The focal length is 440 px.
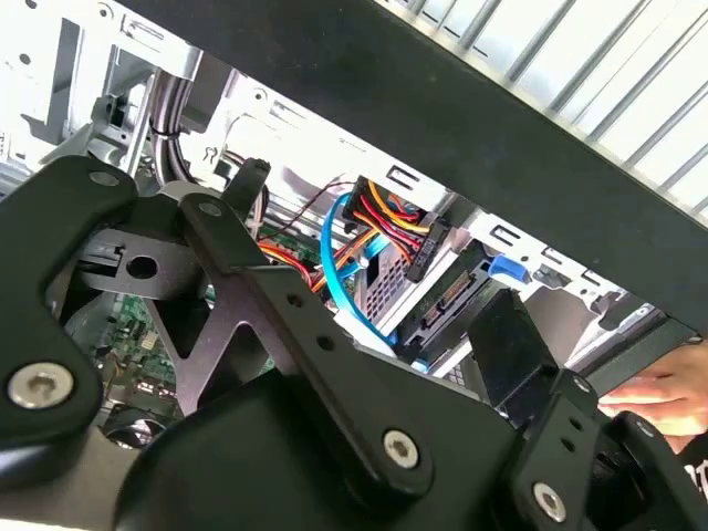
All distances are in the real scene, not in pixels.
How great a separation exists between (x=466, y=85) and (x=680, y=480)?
0.113 metres

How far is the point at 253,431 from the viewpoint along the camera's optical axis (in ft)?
0.212

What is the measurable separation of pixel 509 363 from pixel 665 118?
28.9cm

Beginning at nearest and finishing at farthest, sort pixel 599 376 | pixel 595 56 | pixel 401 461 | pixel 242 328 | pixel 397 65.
pixel 401 461, pixel 242 328, pixel 397 65, pixel 599 376, pixel 595 56

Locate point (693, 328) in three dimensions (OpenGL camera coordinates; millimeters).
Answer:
(149, -28, -189)

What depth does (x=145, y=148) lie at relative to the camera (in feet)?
0.741

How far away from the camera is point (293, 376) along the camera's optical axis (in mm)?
73

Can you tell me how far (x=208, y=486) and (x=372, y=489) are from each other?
0.021m

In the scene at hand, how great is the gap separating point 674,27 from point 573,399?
295 millimetres

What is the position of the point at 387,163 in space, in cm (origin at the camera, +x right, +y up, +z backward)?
(1.2, 3.5, -15.2)

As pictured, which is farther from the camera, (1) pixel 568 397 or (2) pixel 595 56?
(2) pixel 595 56

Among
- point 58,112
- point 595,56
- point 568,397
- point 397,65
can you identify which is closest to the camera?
point 568,397

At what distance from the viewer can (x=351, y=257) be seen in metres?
0.307

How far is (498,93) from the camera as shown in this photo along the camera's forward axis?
0.133 metres

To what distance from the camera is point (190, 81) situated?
0.137m

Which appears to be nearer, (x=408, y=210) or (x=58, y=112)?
(x=58, y=112)

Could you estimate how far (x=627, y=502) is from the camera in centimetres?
9.1

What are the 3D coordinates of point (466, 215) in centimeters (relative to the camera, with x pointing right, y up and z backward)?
(4.2, 1.8, -16.4)

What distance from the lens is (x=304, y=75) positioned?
5.18 inches

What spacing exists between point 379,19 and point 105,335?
42.8 cm

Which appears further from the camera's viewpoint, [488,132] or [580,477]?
[488,132]

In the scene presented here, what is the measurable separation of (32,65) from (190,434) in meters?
0.144

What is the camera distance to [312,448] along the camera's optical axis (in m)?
0.066
